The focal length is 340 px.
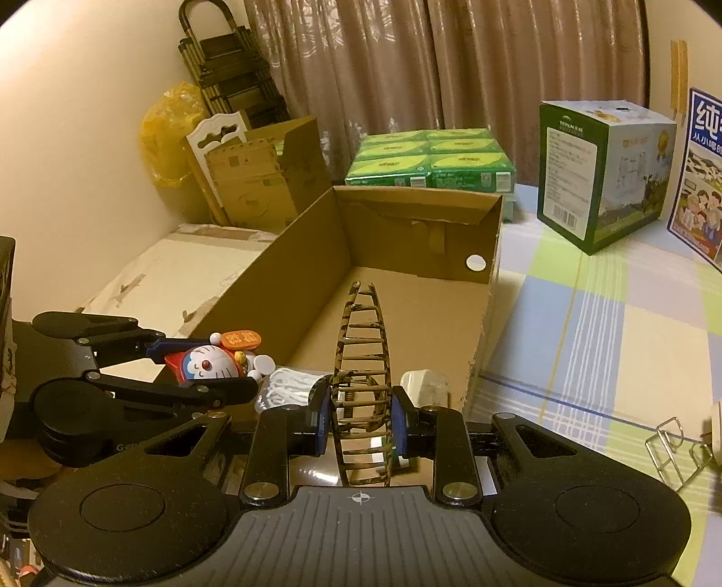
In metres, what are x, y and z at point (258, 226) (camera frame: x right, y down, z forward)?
(-0.415, -0.346, 1.298)

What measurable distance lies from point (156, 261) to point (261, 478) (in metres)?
1.545

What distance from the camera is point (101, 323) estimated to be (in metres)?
0.179

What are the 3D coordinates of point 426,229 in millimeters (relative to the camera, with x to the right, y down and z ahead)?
(78, -98, 390)

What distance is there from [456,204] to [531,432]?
12.41 inches

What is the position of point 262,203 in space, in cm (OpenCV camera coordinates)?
(-37.1, -40.8, 119.6)

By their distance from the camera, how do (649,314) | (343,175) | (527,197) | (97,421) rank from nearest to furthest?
(97,421)
(649,314)
(527,197)
(343,175)

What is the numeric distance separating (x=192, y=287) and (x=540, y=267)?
1066 mm

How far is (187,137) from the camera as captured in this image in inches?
44.27

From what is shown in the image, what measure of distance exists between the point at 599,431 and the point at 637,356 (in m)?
0.116

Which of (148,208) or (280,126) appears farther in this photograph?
(148,208)

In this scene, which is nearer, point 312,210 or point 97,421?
point 97,421

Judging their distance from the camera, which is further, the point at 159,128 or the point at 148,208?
the point at 148,208

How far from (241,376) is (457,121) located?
4.581 ft

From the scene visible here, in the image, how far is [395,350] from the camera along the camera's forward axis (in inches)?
14.55

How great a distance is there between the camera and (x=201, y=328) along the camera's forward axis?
10.32 inches

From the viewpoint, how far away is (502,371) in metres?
0.324

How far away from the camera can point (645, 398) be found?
0.251 meters

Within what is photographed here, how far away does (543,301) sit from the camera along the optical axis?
37.5 cm

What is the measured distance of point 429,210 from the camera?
369 mm

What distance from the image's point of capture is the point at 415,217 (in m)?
0.384

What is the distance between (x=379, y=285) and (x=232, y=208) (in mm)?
1084

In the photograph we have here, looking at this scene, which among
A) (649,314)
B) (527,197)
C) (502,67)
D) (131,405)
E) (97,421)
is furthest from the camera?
(502,67)
